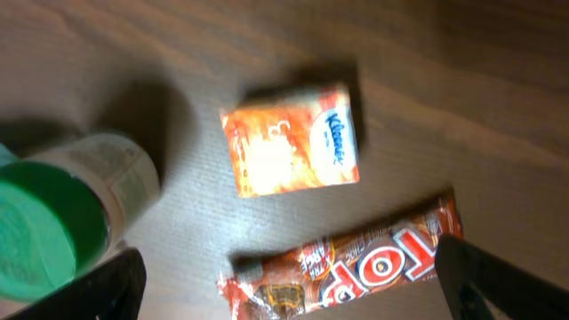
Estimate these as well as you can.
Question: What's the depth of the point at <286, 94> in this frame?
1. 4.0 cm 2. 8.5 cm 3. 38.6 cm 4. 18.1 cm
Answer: 4.

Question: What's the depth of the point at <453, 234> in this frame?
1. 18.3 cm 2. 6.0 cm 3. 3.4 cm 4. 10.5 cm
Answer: 1.

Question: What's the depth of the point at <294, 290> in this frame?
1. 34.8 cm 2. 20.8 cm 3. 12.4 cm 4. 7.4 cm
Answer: 2.

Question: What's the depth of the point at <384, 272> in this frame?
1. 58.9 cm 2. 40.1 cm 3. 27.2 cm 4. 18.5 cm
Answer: 4.

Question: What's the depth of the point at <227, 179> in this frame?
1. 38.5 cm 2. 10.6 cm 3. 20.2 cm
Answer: 3.

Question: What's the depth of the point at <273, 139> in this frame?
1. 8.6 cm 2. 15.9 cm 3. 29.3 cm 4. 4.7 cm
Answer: 2.

